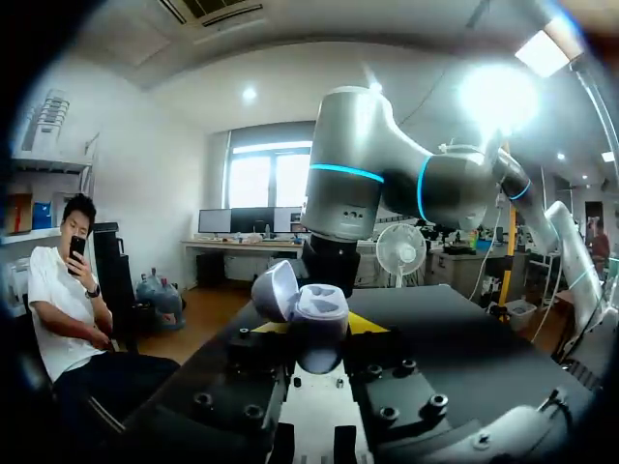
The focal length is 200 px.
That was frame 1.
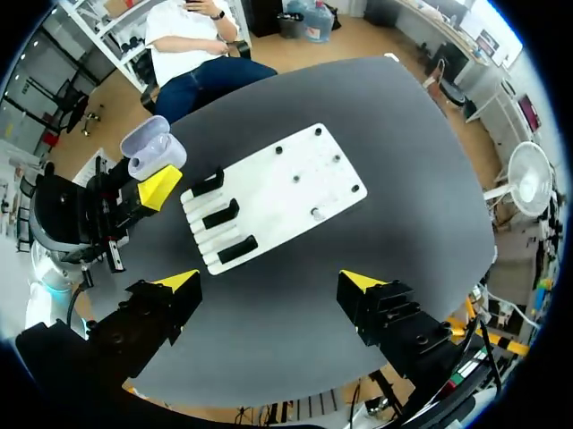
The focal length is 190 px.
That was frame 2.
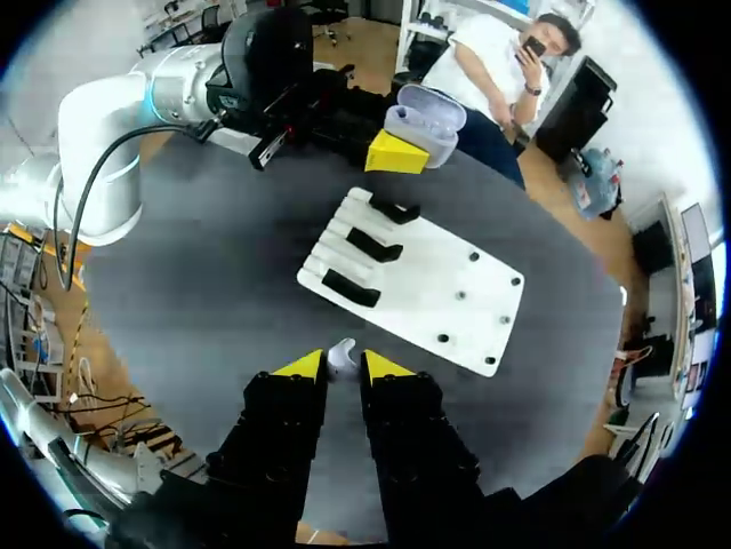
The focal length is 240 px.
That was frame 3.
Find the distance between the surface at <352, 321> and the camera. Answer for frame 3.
about 0.29 metres

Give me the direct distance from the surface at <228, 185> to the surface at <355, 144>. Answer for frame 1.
about 3.29 metres

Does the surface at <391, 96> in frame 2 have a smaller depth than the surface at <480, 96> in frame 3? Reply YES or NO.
YES

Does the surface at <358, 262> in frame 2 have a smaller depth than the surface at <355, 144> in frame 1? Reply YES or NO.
NO

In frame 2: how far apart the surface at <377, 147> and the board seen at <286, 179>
about 0.19 metres

